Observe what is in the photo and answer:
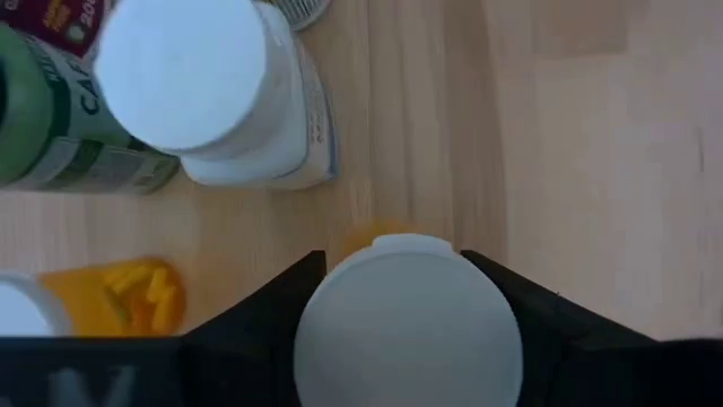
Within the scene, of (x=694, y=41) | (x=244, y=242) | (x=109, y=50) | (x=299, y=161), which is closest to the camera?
(x=109, y=50)

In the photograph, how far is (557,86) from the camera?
0.18m

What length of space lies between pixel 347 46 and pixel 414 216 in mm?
89

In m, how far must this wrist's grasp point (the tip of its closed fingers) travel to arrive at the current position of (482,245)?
0.10

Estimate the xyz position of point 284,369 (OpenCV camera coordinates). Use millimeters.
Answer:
(-14, 29, 65)

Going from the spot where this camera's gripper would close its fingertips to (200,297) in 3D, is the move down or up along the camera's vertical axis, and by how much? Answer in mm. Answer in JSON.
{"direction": "down", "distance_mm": 20}

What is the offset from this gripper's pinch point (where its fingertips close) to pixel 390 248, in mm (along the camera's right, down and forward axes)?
(-5, -11, -36)

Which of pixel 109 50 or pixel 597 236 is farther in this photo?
pixel 597 236

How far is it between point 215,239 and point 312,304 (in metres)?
0.10

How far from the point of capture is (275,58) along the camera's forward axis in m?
0.09

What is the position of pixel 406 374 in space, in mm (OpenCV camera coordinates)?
(8, 33, 72)

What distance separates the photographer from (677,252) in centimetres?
18.0

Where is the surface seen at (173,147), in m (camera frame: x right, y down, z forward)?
(-0.040, -0.012, 0.076)

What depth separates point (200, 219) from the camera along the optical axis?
156mm

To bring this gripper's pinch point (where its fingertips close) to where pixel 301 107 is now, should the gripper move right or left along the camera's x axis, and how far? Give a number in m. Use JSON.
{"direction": "left", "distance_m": 0.028}

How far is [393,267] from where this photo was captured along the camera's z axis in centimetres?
7.3

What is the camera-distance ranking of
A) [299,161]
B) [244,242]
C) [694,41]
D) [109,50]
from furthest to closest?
[694,41] → [244,242] → [299,161] → [109,50]

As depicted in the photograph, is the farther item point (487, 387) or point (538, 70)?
point (538, 70)

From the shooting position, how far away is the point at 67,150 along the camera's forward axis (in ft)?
0.37

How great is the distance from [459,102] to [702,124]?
0.12 m

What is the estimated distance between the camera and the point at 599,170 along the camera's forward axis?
18.4 centimetres

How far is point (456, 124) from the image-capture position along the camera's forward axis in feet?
0.62

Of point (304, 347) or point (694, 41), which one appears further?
point (694, 41)

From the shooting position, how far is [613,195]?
0.18 meters

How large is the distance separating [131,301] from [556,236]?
0.651 feet

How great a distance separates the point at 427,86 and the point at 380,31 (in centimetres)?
3.9

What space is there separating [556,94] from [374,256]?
0.16 meters
